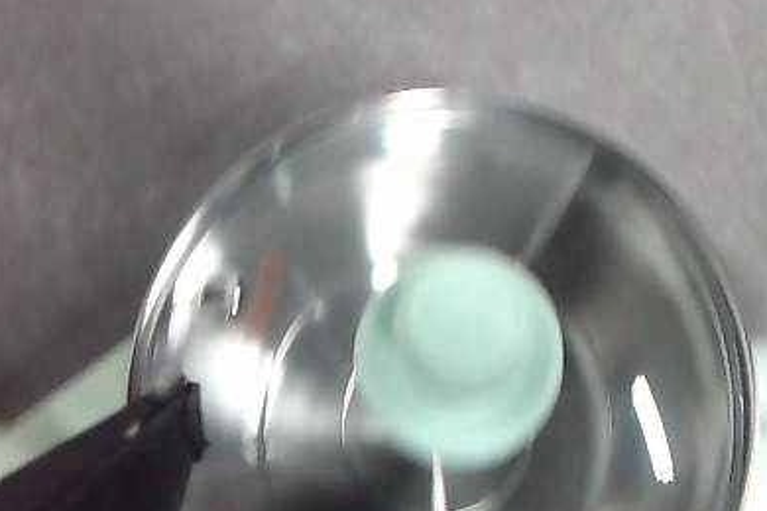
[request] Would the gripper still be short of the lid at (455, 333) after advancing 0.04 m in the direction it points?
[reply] Yes.
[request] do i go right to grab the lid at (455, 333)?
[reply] No.
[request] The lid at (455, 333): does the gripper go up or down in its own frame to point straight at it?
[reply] Down.
